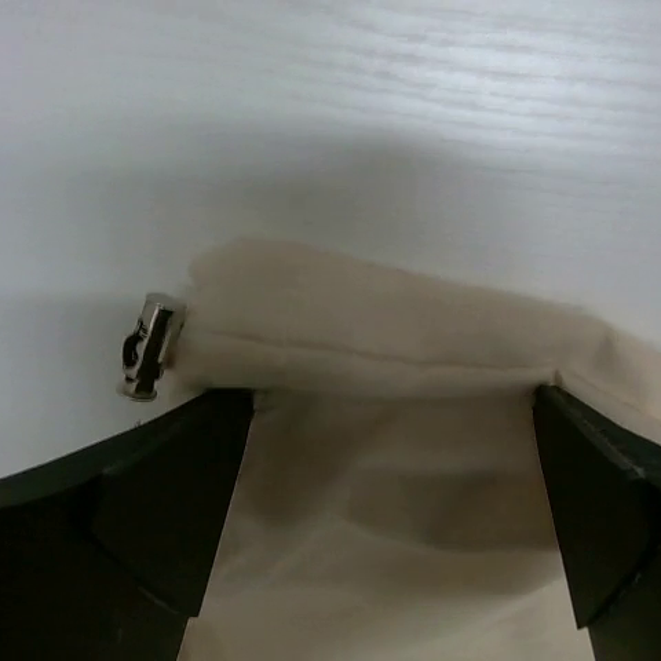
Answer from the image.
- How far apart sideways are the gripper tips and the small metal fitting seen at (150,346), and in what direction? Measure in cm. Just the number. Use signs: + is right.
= -5
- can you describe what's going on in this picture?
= two dark gripper fingers reach in from the bottom corners around a piece of beige fabric with a folded edge. the fabric lies on a pale surface with a faint wood grain, and a small shiny metal piece sits at its left side.
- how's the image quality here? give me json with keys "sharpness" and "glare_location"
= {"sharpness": "somewhat soft", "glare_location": "upper right"}
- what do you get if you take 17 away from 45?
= 45 minus 17 is 28.
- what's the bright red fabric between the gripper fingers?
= the fabric is beige, not red
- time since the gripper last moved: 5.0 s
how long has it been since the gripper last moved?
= it's been 5.0 s since the gripper last moved.
